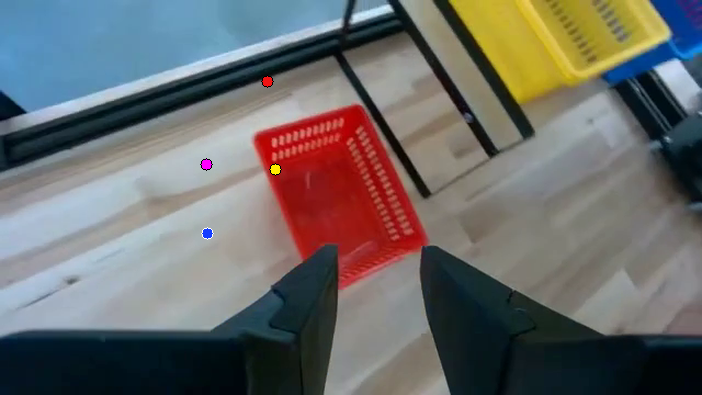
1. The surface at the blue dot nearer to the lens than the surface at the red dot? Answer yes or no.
yes
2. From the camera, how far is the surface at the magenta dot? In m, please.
0.351
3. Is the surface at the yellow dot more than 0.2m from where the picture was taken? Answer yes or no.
yes
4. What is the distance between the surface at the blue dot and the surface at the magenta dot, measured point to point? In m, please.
0.069
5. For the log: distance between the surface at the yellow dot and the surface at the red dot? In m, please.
0.106
